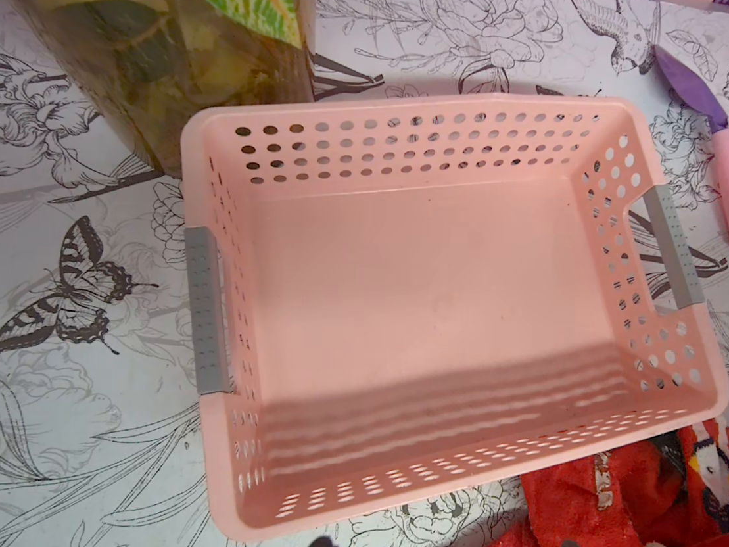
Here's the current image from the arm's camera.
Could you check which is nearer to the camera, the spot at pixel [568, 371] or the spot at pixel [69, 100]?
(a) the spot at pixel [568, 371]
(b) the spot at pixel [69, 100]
(a) the spot at pixel [568, 371]
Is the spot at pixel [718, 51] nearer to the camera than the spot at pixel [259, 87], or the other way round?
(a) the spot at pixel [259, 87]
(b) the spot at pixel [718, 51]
(a) the spot at pixel [259, 87]
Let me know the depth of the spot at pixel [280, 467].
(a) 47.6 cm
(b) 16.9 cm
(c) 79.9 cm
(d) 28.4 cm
(d) 28.4 cm
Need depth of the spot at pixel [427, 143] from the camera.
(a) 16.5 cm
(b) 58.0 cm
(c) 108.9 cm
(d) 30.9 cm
(d) 30.9 cm
